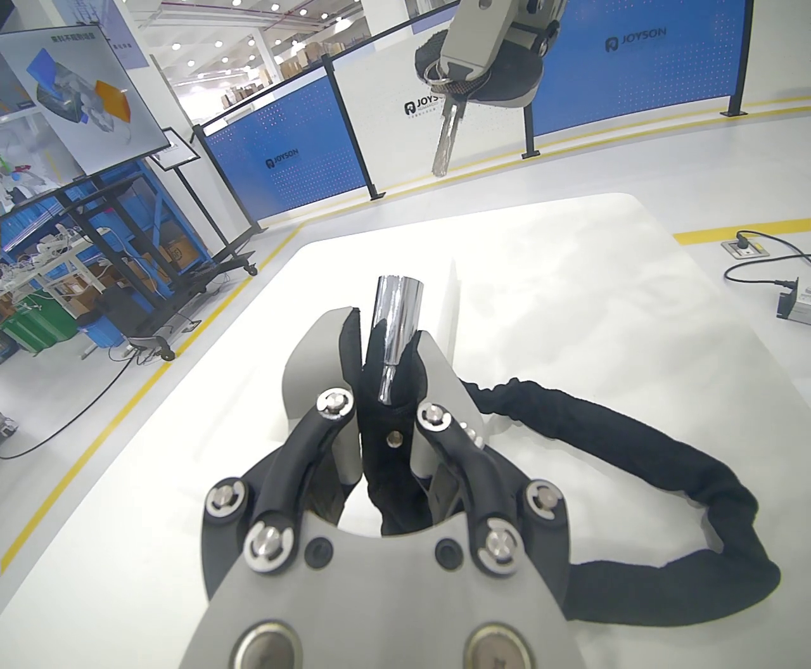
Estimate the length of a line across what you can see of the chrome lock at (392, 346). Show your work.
Real size ~ 4.9 cm
Edges: (385, 404), (401, 276)
Apparent size = sqrt((401 - 385)**2 + (404 - 276)**2) = 129 px
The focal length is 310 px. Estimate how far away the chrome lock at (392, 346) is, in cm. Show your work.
Distance = focal length * real size / apparent size = 310 * 4.9 / 129 = 11.8 cm
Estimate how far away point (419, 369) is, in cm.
10.5
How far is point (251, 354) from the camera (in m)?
0.40
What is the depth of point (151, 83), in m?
2.54
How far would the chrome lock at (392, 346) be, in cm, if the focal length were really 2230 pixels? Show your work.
Distance = focal length * real size / apparent size = 2230 * 4.9 / 129 = 84.7 cm
